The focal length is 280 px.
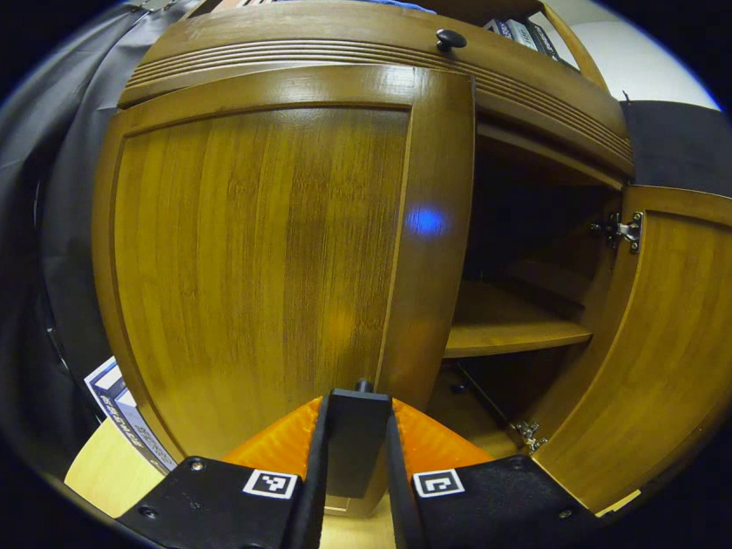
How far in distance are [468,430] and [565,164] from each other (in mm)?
483

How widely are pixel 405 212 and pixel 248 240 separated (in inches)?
3.24

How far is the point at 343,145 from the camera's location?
0.408 ft

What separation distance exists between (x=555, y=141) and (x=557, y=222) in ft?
0.65

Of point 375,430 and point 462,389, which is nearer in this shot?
point 375,430

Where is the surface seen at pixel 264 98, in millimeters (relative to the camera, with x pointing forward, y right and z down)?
(114, -54, -108)

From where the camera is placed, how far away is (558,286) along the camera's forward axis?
1.093 ft

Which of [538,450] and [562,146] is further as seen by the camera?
[538,450]

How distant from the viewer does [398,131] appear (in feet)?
0.40

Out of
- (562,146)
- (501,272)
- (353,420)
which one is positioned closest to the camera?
(353,420)

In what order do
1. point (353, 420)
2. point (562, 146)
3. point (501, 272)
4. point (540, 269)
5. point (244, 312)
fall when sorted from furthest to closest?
point (501, 272), point (540, 269), point (562, 146), point (244, 312), point (353, 420)

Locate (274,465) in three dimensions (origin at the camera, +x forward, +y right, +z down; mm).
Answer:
(69, -30, 72)

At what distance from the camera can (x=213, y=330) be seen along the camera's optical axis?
0.15 m

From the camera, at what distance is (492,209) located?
0.46 meters

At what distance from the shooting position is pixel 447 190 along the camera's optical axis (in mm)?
124

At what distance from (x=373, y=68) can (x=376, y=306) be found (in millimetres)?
146

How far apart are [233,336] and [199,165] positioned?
0.12 metres

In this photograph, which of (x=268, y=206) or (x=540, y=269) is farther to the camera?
(x=540, y=269)

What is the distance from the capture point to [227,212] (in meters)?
0.13

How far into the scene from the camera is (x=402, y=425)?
0.10 metres

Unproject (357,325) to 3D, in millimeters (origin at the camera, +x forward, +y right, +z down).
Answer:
(149, -4, 31)

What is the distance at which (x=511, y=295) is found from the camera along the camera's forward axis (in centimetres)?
40.7

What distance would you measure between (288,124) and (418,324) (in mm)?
138
